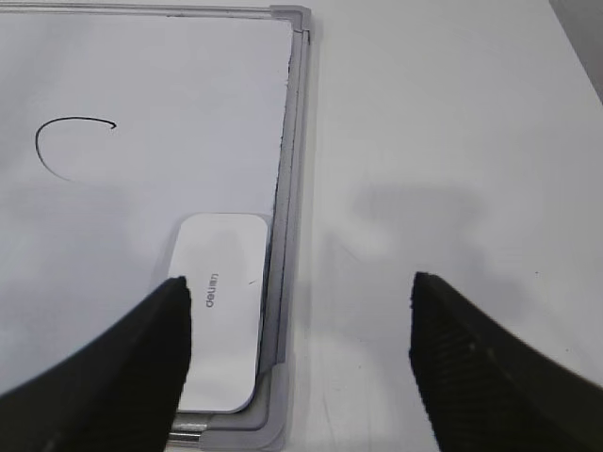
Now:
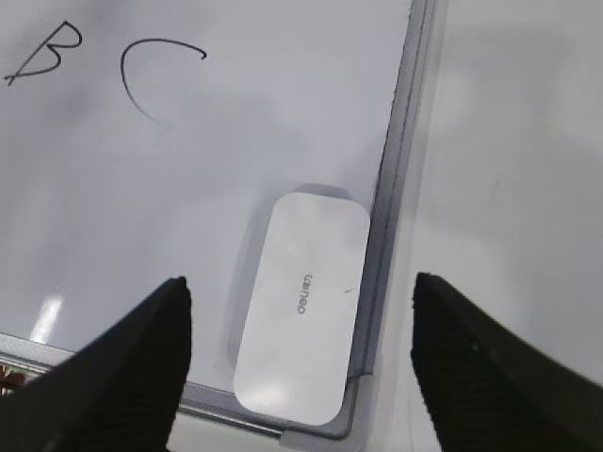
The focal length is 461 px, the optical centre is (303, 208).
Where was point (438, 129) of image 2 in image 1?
[322, 163]
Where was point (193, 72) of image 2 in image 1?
[104, 139]
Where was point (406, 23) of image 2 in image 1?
[286, 90]
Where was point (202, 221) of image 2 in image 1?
[113, 258]
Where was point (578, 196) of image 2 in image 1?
[440, 199]
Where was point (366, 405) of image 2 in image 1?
[281, 390]
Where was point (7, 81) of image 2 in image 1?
out of view
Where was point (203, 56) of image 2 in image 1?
[113, 126]
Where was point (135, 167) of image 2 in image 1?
[46, 220]
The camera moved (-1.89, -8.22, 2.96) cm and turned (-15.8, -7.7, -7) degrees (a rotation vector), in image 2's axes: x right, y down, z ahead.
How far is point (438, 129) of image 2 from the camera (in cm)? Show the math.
Match in image 1: (322, 163)
Lens distortion: small
With the camera's turn undone = (322, 163) rotated by (15.8, 7.7, 7) degrees = (403, 33)
Disparity in y = 33 - 129 = -96 px
Pixels from centre = 33 - 208 = -175 px
Depth = (focal length * move down - pixels from centre * move ahead) / disparity = (461 * (-8.22) - (-175) * 2.96) / (-96) = (-3789.42 - (-518)) / (-96) = -3271.42 / (-96) = 34.1 cm
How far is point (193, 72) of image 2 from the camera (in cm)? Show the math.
Match in image 1: (104, 139)
Lens distortion: small
With the camera's turn undone = (104, 139) rotated by (15.8, 7.7, 7) degrees = (178, -15)
Disparity in y = -15 - 72 = -87 px
Pixels from centre = -15 - 208 = -223 px
Depth = (focal length * move down - pixels from centre * move ahead) / disparity = (461 * (-8.22) - (-223) * 2.96) / (-87) = (-3789.42 - (-660.08)) / (-87) = -3129.34 / (-87) = 36.0 cm
